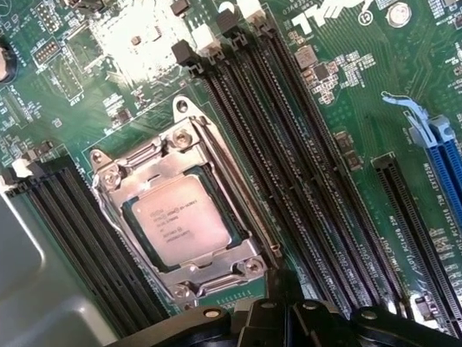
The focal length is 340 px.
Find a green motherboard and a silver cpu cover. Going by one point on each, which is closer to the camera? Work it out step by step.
Green motherboard: at (419, 41), depth ≈ 12.2 cm
Silver cpu cover: at (176, 197), depth ≈ 16.0 cm
Depths: 12.2 < 16.0
Closer to the camera: green motherboard
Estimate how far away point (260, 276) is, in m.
0.165
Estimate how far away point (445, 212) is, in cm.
13.9
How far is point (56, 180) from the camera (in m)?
0.178
